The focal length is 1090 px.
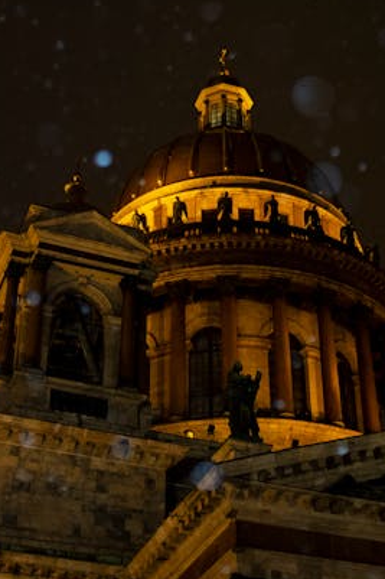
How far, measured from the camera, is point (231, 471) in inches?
800

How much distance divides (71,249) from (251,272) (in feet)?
45.6

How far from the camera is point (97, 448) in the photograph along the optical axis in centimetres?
2591

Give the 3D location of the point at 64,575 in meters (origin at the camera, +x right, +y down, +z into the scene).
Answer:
(-2.68, 5.97, 23.02)

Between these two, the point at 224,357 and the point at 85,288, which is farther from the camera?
the point at 224,357

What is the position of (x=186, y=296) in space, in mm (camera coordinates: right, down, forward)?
(-215, 273, 41415)

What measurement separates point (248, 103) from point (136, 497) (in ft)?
106

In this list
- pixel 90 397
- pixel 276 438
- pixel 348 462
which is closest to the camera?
pixel 348 462

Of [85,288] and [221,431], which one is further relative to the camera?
[221,431]

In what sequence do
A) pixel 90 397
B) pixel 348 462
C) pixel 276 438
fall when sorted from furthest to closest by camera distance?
1. pixel 276 438
2. pixel 90 397
3. pixel 348 462

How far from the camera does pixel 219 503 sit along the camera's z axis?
20177mm

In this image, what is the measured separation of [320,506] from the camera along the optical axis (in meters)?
20.5

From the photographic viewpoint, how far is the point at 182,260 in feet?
137

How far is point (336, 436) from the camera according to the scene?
3814 centimetres

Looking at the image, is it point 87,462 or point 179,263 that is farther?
point 179,263

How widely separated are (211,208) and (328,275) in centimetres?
571

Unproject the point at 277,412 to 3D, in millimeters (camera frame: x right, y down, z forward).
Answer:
(2978, 4286, 38162)

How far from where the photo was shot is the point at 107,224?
97.5ft

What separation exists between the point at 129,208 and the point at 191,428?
11.9m

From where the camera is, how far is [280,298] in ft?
135

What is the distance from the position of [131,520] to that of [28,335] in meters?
5.26

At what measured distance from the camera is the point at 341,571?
20283mm

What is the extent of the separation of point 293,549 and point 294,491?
105 cm
